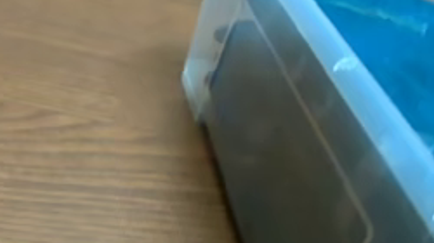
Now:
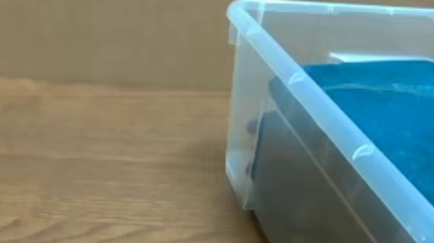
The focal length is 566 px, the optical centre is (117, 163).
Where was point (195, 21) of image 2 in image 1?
out of view
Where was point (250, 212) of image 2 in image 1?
[202, 124]
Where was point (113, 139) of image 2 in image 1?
[70, 27]
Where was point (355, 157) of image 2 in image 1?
[335, 69]
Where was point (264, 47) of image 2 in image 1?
out of view
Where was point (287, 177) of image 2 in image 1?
[249, 90]
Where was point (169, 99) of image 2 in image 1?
out of view
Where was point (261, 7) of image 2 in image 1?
out of view
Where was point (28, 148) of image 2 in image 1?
out of view
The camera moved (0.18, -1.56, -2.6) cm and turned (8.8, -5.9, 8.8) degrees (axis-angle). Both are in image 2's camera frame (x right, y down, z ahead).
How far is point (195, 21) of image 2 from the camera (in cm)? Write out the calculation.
In image 1: out of view, so can't triangulate
Depth by eye: about 59.5 cm
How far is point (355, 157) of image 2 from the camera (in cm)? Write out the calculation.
In image 1: (335, 69)
Lens distortion: small
Without the rotation = (335, 69) rotated by (-8.8, 5.9, -8.8) degrees = (389, 117)
Disparity in y = 117 - 157 = -40 px
Pixels from centre = 117 - 163 = -46 px
Depth = (focal length * move down - pixels from centre * move ahead) / disparity = (566 * (-1.56) - (-46) * (-2.6)) / (-40) = (-882.96 - 119.6) / (-40) = -1002.56 / (-40) = 25.1 cm
